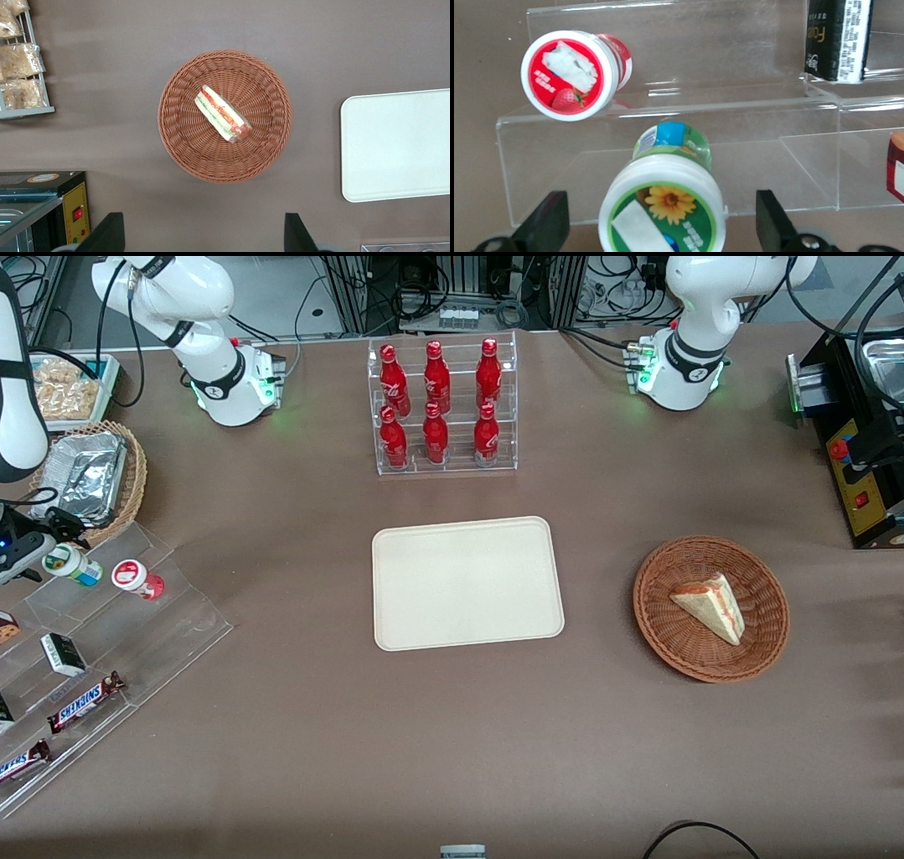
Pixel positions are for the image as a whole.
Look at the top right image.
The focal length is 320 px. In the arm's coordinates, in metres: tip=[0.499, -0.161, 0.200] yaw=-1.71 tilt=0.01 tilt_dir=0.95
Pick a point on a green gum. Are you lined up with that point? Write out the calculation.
Green gum: at (663, 221)
Going straight down, the gripper lands at: (663, 193)
Gap right in the image: about 0.002 m
Gap up in the image: about -0.001 m
Image right, in the arm's axes = (cos(yaw), sin(yaw)) = (cos(-1.71), sin(-1.71)) = (-0.139, -0.990)
Image up, in the arm's axes = (-sin(yaw), cos(yaw)) = (0.990, -0.139)
Move = gap right * image right + gap up * image up = 0.002 * (-0.139, -0.990) + (-0.001) * (0.990, -0.139) = (-0.001, -0.002) m
Target = tip + move = (0.499, -0.161) + (-0.001, -0.002) = (0.498, -0.163) m
Distance to move = sqrt((-0.001)^2 + (-0.002)^2) = 0.002 m
Lined up (within 0.02 m)? 0.002 < 0.02, so yes
